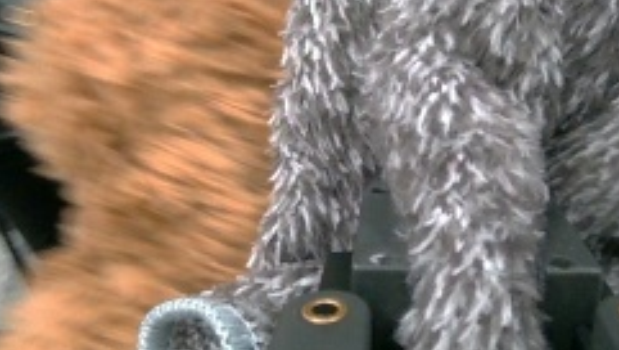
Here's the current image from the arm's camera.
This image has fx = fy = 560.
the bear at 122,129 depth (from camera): 16 centimetres
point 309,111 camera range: 10 centimetres
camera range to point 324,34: 10 centimetres
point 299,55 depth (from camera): 10 centimetres
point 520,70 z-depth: 8 centimetres
